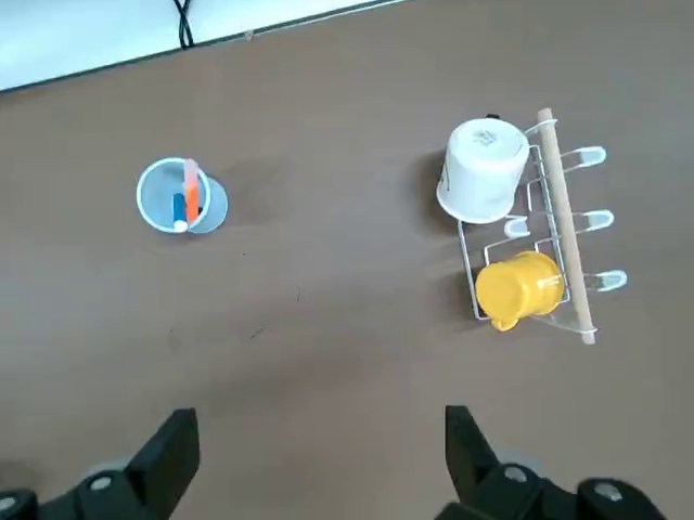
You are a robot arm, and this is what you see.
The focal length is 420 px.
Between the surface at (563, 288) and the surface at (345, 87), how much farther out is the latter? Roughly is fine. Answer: Close to 5in.
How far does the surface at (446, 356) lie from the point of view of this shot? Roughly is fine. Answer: Close to 24in.
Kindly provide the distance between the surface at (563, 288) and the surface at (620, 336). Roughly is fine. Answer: Roughly 9in in a straight line.
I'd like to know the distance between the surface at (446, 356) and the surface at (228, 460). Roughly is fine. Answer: They're about 14in apart.
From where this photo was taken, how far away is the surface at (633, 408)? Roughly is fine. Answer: The depth is 24in.
